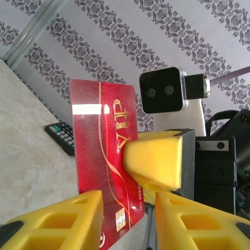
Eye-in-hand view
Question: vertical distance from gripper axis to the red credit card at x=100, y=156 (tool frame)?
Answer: Offset is 0.015 metres up.

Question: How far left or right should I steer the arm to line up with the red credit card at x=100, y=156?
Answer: Looks like 0.014 metres left.

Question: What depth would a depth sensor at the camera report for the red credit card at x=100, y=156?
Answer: 0.100 metres, roughly.

